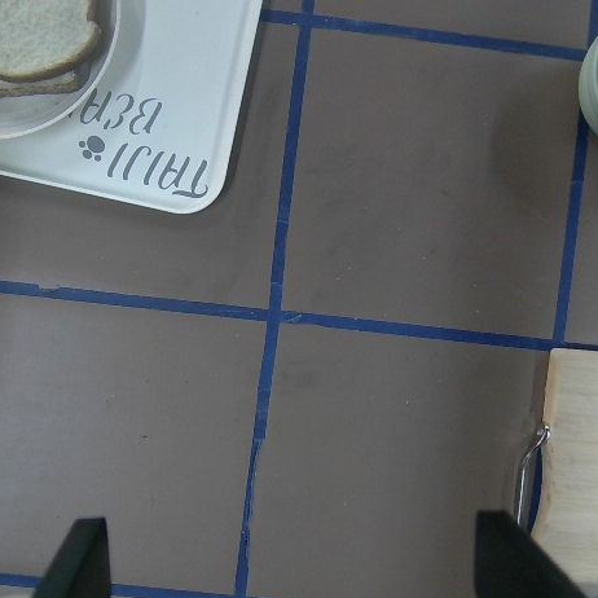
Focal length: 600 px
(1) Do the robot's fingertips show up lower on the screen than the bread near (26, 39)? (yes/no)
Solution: Yes
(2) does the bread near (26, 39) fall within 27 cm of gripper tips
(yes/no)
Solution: No
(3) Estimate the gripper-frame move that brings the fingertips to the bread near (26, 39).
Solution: Left 17.0 cm; up 22.3 cm; forward 30.2 cm
